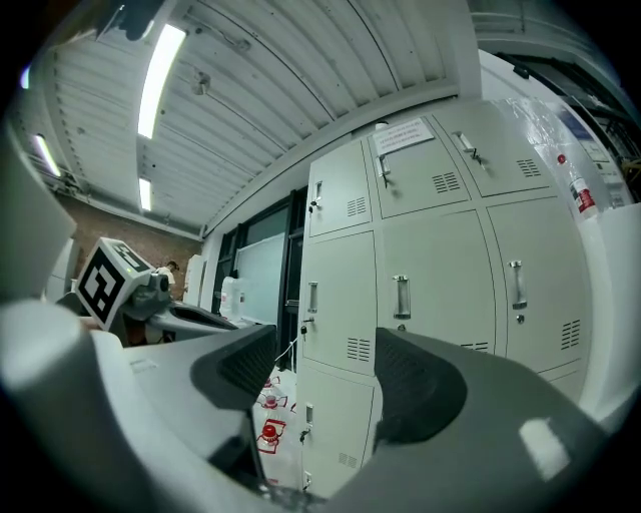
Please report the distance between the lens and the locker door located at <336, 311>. Somewhere near 0.45 m.
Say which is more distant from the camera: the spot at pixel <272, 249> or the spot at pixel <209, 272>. The more distant is the spot at pixel <209, 272>.
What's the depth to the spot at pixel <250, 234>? Depth: 2.83 m.
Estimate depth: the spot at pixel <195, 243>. Depth: 3.67 m.
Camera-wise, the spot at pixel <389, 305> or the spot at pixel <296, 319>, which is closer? The spot at pixel <389, 305>, by the look of it.
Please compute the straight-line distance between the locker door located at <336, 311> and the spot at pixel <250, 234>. That's roughly 2.86 m.
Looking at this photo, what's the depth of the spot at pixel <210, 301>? 2.99 m or so.
